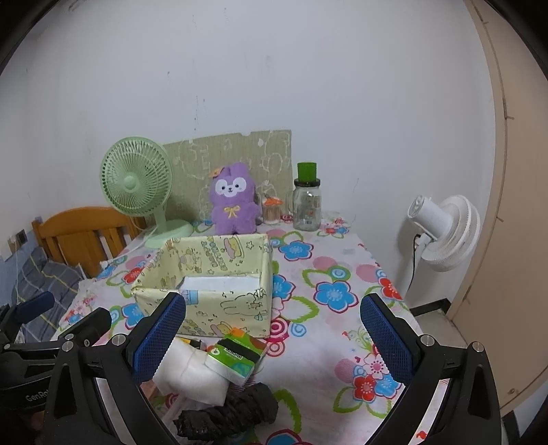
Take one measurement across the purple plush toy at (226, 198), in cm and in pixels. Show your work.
Actual span ≈ 12.8 cm
Opposite edges: (210, 200), (253, 197)
Span in pixels = √((253 - 210)² + (200 - 197)²) = 43 px
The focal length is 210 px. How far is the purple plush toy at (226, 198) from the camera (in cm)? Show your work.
Depth = focal length × actual span / span in pixels = 210 × 12.8 / 43 = 62.5 cm
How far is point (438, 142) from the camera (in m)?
0.59
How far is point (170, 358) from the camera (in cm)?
20.2
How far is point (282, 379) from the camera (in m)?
0.22
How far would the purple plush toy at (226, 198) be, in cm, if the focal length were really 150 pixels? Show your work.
Depth = focal length × actual span / span in pixels = 150 × 12.8 / 43 = 44.7 cm
